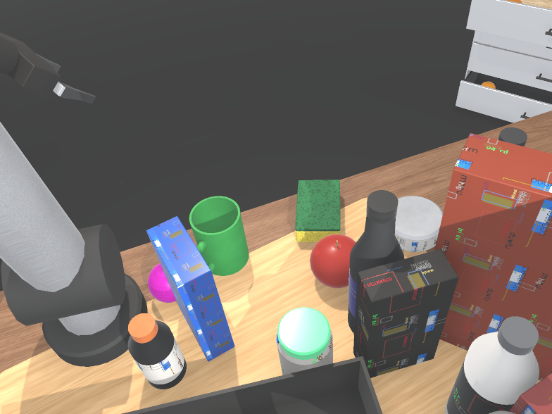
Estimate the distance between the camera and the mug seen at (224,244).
69.2cm
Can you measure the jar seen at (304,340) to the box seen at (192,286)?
13.2cm
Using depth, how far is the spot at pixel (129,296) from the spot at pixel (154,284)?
4.0cm
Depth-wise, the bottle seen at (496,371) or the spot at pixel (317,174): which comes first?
The bottle seen at (496,371)
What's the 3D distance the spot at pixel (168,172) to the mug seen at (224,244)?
162.3cm
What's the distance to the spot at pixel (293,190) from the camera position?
211.2cm
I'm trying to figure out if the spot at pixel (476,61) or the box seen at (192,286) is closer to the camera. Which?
The box seen at (192,286)
